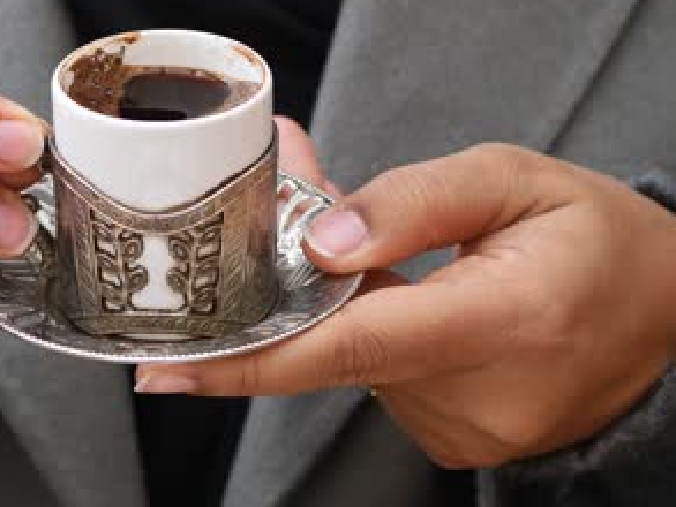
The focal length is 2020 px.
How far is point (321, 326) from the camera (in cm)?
54.3
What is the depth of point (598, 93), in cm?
68.4
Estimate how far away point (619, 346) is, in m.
0.604
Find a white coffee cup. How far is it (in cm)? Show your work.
Pixel: (164, 146)
Edges: (132, 305), (199, 33)
Size in pixels = sqrt((199 - 132)^2 + (305 - 33)^2) = 280 px
True size ≈ 7.5 cm
Distance from the camera = focal length * true size / size in pixels = 2020 * 7.5 / 280 = 54.1 cm
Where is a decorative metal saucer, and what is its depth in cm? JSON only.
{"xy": [49, 328], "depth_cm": 55.3}
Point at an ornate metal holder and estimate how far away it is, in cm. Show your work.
Pixel: (194, 261)
Edges: (58, 263), (273, 252)
Size in pixels = sqrt((273 - 58)^2 + (263 - 252)^2) = 215 px
True size ≈ 6.0 cm
Distance from the camera = focal length * true size / size in pixels = 2020 * 6.0 / 215 = 56.4 cm
